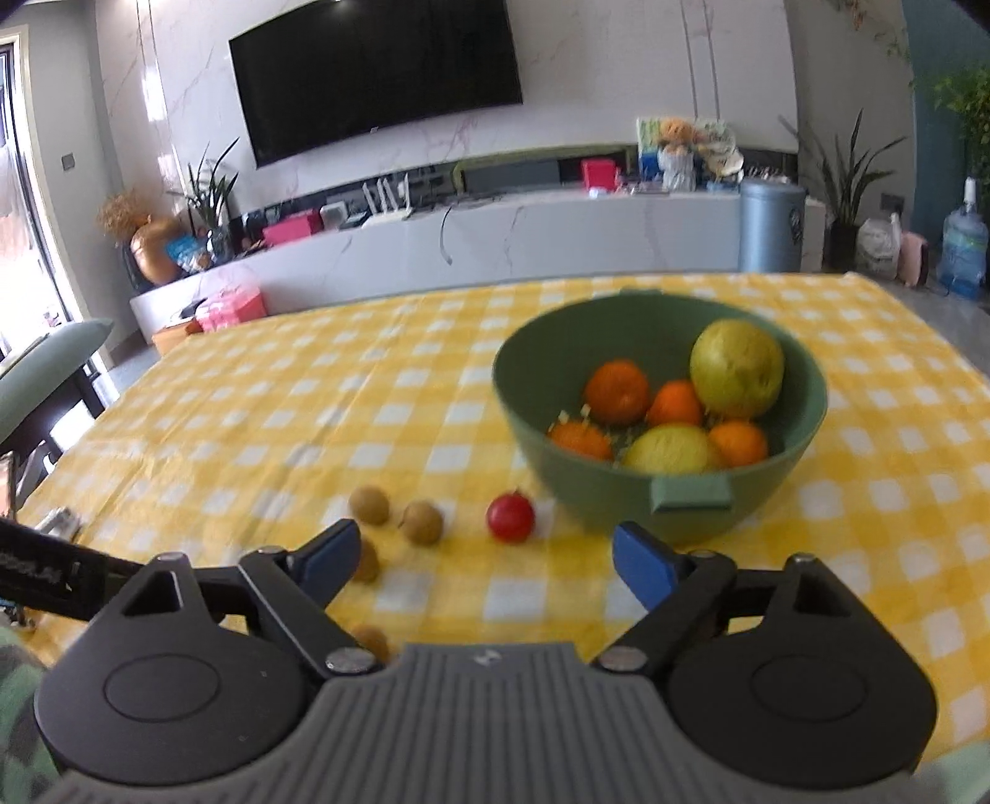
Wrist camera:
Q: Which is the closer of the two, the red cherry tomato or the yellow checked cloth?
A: red cherry tomato
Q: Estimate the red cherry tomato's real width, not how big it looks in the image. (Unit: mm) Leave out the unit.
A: 29
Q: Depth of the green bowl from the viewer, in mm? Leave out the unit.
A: 192
